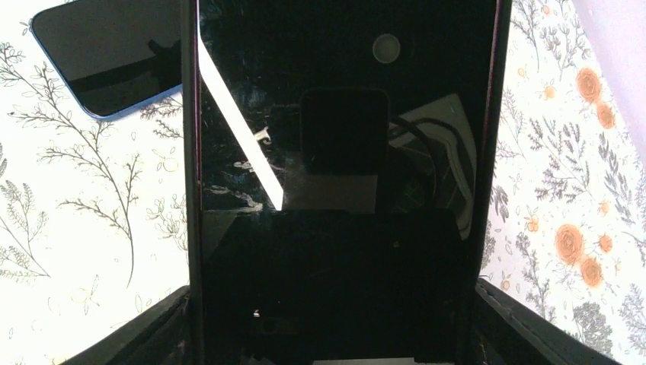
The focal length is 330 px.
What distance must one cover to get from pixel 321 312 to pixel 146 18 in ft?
0.706

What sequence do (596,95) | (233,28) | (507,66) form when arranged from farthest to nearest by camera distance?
(596,95) > (507,66) > (233,28)

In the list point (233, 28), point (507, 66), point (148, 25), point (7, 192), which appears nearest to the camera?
point (233, 28)

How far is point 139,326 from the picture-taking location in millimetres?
68

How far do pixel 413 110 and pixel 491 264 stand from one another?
26.1cm

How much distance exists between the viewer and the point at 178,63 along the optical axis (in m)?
0.208

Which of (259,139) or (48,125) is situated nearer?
(259,139)

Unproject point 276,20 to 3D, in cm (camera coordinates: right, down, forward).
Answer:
(-1.1, -3.7, 7.2)

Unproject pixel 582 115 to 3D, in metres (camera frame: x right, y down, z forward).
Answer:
(0.279, -0.075, 0.350)

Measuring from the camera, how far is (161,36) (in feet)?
0.676

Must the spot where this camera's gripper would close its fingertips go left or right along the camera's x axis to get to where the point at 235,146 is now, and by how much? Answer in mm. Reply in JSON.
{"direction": "left", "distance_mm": 22}

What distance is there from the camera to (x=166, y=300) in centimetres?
8.0

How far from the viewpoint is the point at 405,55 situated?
7.4cm

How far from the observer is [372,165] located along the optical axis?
0.254 feet

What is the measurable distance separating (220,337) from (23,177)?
17.8 cm

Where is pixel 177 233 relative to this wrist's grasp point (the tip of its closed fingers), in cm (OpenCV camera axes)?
(-9.4, -0.4, 11.0)

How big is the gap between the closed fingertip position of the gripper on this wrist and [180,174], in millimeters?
153

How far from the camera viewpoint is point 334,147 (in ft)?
0.251

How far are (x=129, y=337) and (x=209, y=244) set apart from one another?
0.024 meters

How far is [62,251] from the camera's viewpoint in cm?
18.3

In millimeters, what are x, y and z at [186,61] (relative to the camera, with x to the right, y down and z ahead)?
(-31, -28, 74)

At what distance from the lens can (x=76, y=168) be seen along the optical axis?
190 millimetres

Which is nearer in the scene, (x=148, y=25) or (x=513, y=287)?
(x=148, y=25)

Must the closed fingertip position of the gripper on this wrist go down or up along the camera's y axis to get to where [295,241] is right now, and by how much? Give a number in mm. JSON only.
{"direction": "up", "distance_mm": 20}

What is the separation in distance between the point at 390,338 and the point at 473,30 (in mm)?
77

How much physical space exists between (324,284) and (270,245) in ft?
0.055

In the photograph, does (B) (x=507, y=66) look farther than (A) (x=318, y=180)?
Yes
